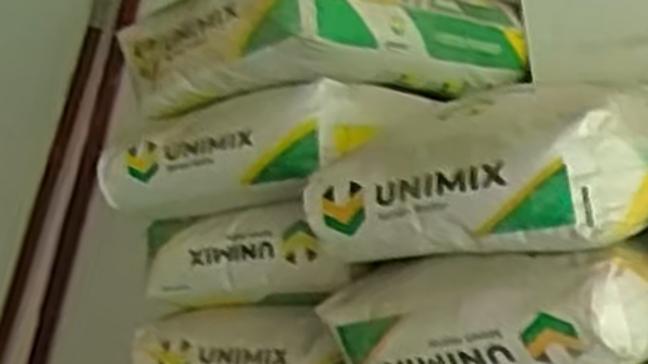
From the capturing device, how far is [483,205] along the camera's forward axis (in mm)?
1025

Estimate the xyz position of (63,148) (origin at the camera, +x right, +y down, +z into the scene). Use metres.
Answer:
(-0.560, -0.073, 2.437)

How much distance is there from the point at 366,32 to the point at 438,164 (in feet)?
1.050

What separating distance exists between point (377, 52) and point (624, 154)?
1.470 feet

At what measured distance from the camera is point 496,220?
101.8 cm

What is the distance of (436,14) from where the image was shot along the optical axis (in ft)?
4.787

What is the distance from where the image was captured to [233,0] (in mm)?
1337

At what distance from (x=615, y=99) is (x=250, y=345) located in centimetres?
53.9

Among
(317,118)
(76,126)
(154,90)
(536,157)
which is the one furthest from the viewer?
(76,126)

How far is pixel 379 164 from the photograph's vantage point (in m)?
1.109

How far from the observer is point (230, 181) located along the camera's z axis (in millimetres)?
1338

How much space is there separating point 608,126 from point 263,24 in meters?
0.501

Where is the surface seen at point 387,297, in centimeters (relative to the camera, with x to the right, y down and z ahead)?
(6.7, 12.2, 115.6)

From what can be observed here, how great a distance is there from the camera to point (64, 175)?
2.419 meters

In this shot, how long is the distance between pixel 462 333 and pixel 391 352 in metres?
0.086

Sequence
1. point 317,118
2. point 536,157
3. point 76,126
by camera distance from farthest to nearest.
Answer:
point 76,126 → point 317,118 → point 536,157

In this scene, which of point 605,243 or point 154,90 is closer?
point 605,243

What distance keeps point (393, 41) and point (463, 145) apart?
36.4 centimetres

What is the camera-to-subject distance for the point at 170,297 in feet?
4.798

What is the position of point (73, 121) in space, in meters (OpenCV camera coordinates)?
(-0.519, -0.126, 2.349)

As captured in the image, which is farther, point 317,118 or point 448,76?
point 448,76

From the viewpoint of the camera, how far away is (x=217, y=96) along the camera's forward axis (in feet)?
4.452

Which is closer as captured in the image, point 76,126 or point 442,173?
point 442,173
